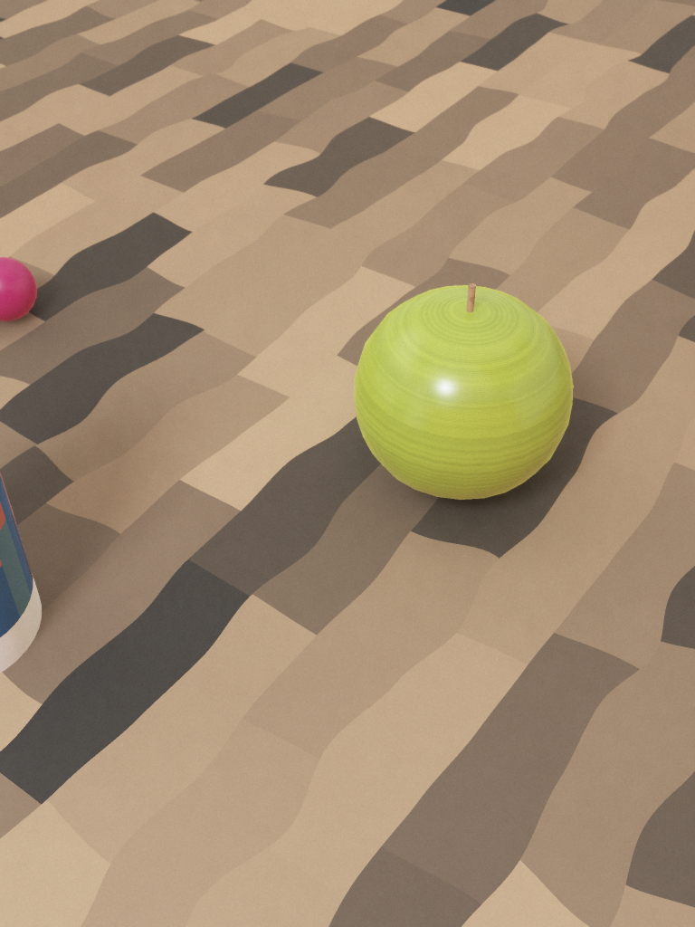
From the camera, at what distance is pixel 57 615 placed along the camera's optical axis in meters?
0.361

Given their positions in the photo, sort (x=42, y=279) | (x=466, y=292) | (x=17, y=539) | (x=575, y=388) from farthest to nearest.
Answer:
1. (x=42, y=279)
2. (x=575, y=388)
3. (x=466, y=292)
4. (x=17, y=539)

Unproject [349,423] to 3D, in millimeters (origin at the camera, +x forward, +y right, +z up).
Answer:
(432, 1, 16)

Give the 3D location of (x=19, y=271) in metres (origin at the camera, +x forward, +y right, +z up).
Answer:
(0.469, -0.145, 0.085)

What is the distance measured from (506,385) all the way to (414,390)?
0.031m

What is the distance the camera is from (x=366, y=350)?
0.378 m

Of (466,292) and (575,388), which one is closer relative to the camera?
(466,292)

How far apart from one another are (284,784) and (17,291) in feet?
0.859

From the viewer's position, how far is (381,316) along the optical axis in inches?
19.14

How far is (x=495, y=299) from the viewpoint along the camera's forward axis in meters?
0.371

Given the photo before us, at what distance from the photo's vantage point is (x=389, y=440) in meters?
0.367

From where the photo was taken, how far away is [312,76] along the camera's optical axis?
0.675 m

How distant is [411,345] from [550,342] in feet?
0.162

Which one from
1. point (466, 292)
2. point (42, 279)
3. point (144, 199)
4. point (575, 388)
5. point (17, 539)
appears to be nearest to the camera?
point (17, 539)

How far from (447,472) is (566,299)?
0.169 meters

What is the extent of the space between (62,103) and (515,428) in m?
0.427

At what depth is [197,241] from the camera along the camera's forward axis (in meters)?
0.533

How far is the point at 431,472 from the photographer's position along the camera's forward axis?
0.365 meters

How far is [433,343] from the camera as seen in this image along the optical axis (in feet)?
1.168

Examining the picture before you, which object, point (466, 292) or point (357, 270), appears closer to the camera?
point (466, 292)

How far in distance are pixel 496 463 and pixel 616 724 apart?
0.093 m

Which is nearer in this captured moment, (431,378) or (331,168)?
(431,378)

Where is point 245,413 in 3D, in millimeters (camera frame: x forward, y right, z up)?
(437, -42, 21)
